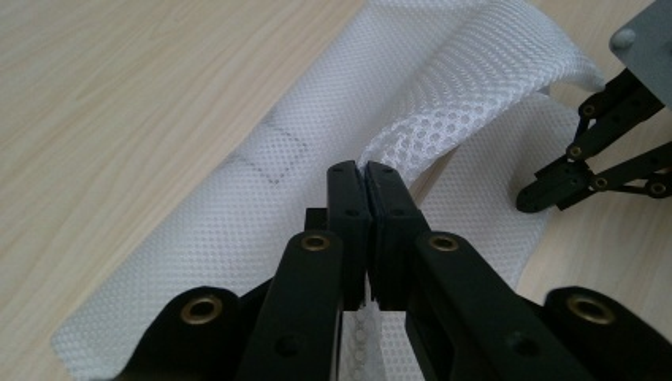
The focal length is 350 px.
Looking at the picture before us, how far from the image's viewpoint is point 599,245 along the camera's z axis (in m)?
0.22

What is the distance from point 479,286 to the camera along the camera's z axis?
0.06 m

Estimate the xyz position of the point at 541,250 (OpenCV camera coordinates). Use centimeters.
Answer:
(12.9, 3.7, 21.6)

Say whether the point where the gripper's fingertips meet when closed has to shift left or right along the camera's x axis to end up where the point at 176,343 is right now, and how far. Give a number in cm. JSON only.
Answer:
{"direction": "left", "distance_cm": 3.5}

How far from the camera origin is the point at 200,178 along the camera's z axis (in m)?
0.23

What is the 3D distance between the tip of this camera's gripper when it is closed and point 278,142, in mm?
131

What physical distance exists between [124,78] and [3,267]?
145 millimetres

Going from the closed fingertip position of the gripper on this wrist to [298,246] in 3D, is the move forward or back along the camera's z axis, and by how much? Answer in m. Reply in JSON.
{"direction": "back", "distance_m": 0.038}

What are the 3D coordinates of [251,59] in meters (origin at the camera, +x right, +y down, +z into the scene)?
(-0.066, -0.103, 0.268)

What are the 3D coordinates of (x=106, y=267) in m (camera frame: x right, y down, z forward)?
(-0.136, 0.045, 0.203)

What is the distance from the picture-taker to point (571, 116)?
0.25 meters

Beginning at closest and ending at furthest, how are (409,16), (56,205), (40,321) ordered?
(40,321) → (56,205) → (409,16)

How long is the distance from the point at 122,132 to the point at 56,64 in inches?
3.47

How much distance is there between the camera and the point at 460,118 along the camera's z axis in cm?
12.4

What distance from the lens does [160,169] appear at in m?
0.23

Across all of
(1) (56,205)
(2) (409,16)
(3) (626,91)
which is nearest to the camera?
(3) (626,91)

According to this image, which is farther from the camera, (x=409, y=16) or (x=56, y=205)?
(x=409, y=16)

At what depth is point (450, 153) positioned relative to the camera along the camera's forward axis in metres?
0.23

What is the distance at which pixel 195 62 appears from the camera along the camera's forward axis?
26.5 cm

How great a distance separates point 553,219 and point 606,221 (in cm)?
3.6

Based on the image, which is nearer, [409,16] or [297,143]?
[297,143]

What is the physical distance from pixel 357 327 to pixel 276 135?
0.16 metres

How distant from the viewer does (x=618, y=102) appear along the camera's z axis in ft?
0.56

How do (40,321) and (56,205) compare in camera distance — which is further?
(56,205)

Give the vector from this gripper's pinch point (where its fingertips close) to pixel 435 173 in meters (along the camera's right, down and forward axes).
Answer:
(0.055, -0.013, 0.116)

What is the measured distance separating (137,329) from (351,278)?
0.522 ft

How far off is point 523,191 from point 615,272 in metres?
0.08
